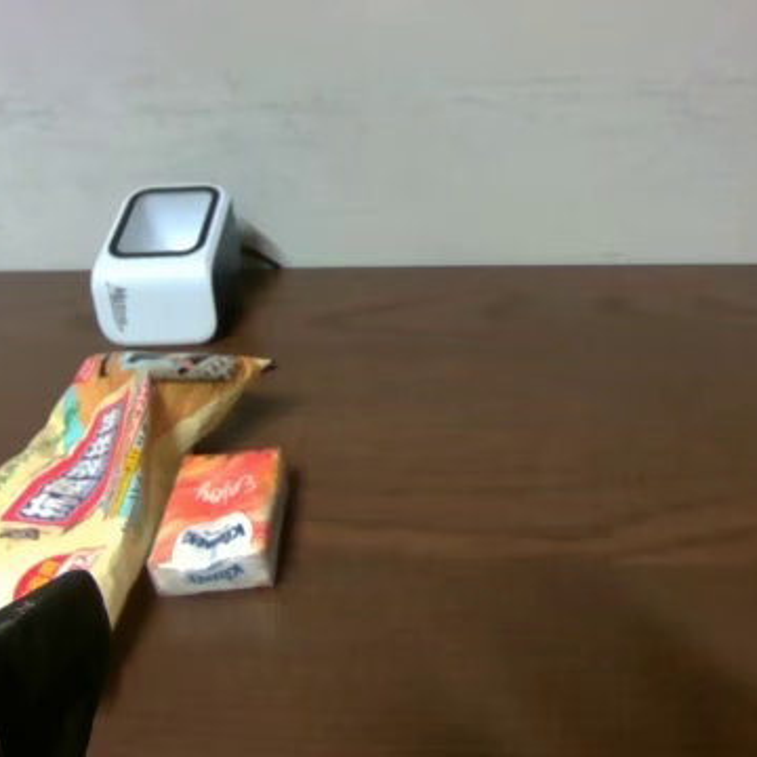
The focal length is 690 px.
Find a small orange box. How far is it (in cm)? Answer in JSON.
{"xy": [215, 554], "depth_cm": 28.9}
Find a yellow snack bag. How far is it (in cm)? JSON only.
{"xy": [59, 514], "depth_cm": 30.1}
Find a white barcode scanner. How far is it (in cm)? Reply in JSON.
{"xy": [167, 263], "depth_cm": 47.6}
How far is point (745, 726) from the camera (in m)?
0.242
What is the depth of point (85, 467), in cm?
33.2
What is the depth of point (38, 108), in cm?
56.4
